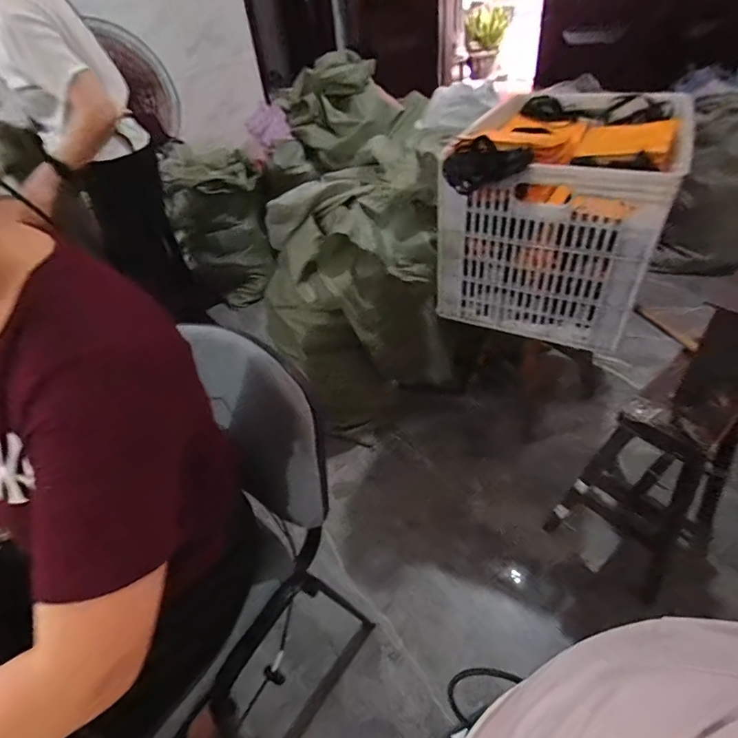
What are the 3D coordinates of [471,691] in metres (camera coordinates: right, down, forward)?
(0.216, 0.676, 0.952)

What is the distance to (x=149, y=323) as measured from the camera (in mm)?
465

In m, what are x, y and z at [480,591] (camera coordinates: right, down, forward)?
(0.268, 0.534, 1.089)

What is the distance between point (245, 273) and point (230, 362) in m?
1.379

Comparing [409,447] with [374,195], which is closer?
[374,195]

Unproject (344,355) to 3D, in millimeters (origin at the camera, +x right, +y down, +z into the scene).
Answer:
(-72, -40, 1345)

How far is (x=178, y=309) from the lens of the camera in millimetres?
1663

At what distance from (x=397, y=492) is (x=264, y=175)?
4.397 ft

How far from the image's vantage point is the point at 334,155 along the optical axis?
1.721 metres

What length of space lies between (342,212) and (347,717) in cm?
119.8

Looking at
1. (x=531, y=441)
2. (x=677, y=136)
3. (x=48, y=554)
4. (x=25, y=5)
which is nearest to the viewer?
(x=48, y=554)

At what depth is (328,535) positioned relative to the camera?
1.219 metres

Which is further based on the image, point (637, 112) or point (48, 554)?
point (637, 112)

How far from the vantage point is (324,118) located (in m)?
1.672

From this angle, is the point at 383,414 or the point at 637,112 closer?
the point at 637,112

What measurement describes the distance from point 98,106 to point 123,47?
540 millimetres

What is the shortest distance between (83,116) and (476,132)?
0.929 m

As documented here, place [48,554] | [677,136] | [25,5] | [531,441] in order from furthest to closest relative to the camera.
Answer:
[531,441], [25,5], [677,136], [48,554]

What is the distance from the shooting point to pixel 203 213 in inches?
70.06

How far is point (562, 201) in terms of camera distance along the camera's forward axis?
2.761 ft

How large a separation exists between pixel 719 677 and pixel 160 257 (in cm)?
170.0

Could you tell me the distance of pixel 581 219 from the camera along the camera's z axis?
2.798 ft

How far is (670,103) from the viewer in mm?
969
